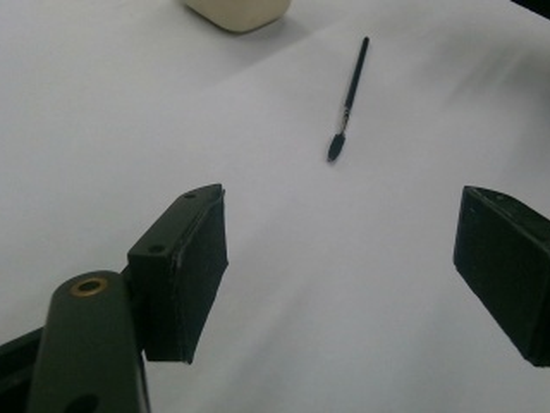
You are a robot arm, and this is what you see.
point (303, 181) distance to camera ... 226 mm.
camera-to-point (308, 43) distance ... 319 mm.
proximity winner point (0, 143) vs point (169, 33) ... Point (0, 143).
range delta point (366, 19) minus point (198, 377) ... 211 mm.
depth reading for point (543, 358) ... 74 mm.
